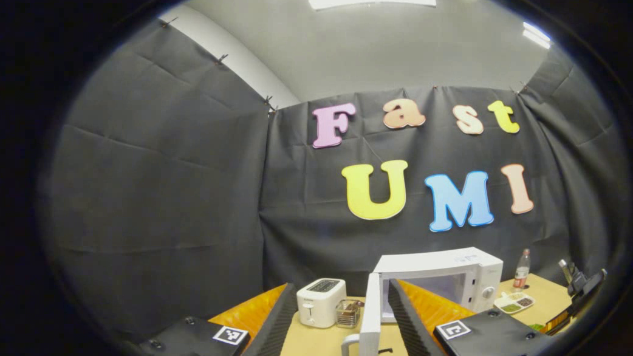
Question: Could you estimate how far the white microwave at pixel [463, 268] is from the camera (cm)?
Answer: 40.7 cm

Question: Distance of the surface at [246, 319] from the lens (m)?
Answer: 0.077 m

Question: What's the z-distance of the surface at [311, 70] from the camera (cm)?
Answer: 238.2 cm

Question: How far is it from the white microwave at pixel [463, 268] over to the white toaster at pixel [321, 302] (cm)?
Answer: 49.5 cm

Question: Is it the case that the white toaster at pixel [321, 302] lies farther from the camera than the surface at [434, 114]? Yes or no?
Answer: no

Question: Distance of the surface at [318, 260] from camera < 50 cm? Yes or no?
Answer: no

